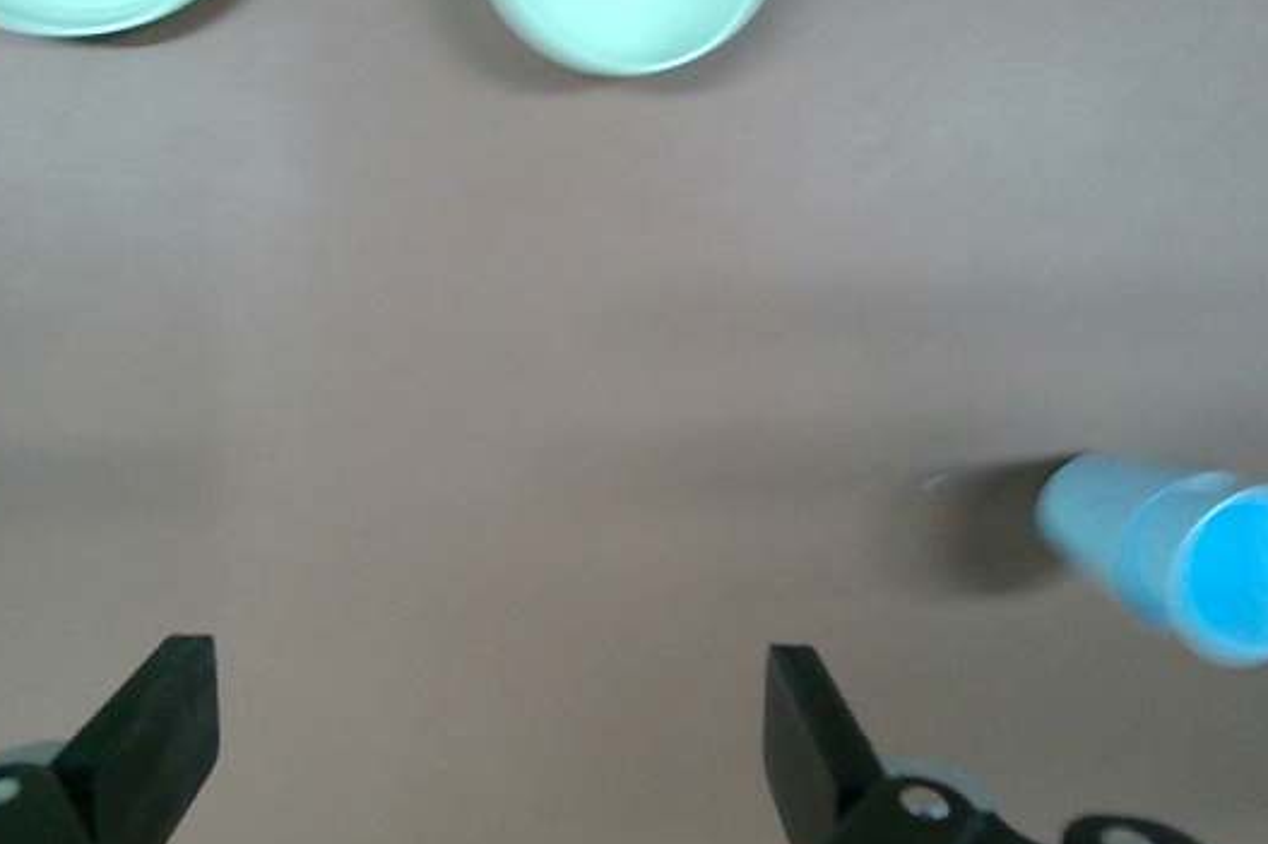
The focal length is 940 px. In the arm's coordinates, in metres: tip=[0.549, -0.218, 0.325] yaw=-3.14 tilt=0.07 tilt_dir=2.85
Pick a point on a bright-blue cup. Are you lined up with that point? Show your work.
Bright-blue cup: at (1204, 554)
Spot straight below the gripper: (488, 392)
Offset right in the image ≈ 0.352 m
Offset up in the image ≈ -0.082 m
Image right, in the arm's axes = (cos(yaw), sin(yaw)) = (cos(-3.14), sin(-3.14)) = (-1.000, -0.002)
Image up, in the arm's axes = (-sin(yaw), cos(yaw)) = (0.002, -1.000)
Move = offset right · image right + offset up · image up = 0.352 · (-1.000, -0.002) + (-0.082) · (0.002, -1.000) = (-0.352, 0.081) m
Target = tip + move = (0.549, -0.218) + (-0.352, 0.081) = (0.197, -0.137) m
Distance to move = √((-0.352)² + 0.081²) = 0.361 m
Lined up (within 0.02 m)? 0.361 ≥ 0.02, so no
